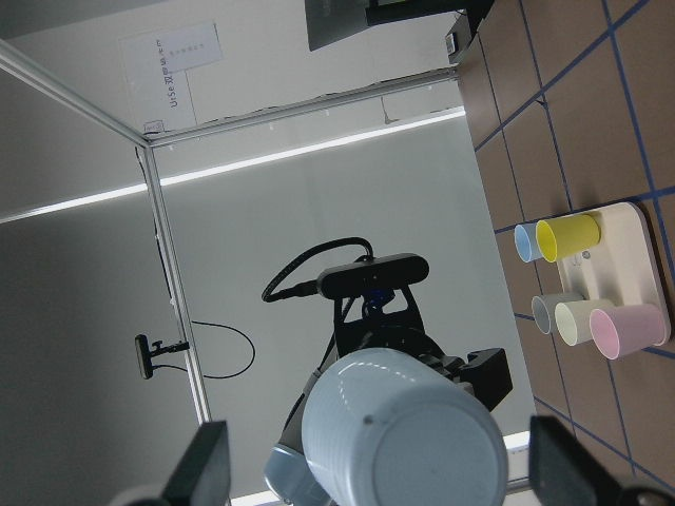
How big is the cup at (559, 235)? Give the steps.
Real span ≈ 10.4 cm
Edge pixels: (538, 244), (596, 222)
Span in pixels = √((596 − 538)² + (244 − 222)²) = 62 px
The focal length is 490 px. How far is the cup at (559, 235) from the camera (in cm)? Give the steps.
Depth = focal length × real span ÷ span in pixels = 490 × 10.4 ÷ 62 = 82.2 cm
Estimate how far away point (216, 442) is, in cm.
13.2
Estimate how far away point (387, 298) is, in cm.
39.0
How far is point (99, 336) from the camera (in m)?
2.486
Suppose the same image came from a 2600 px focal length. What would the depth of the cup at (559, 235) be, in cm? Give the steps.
Depth = focal length × real span ÷ span in pixels = 2600 × 10.4 ÷ 62 = 436.1 cm
